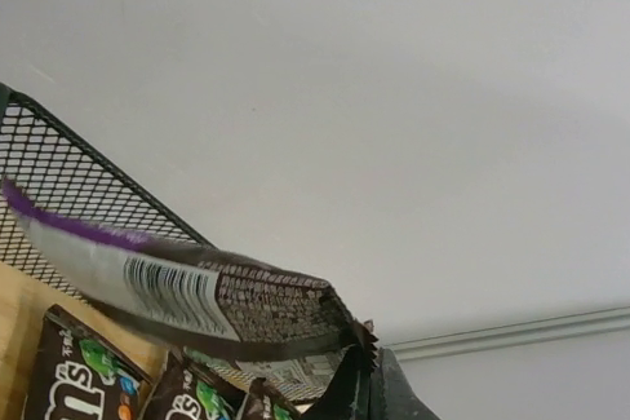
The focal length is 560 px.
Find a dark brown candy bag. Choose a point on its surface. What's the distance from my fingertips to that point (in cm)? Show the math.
Where the fingertips would meet: at (371, 362), depth ≈ 14.9 cm
Dark brown candy bag: at (79, 411), depth ≈ 22.7 cm
Forward = object depth - fingertip depth = 22.7 - 14.9 = 7.8 cm
Right of the fingertips ≈ -12.0 cm
Down from the fingertips ≈ 3.1 cm
Total distance = √(forward² + right² + down²) = √(7.8² + (-12.0)² + 3.1²) = 14.6 cm
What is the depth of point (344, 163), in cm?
46.6
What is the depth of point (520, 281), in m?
0.75
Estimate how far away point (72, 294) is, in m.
0.26
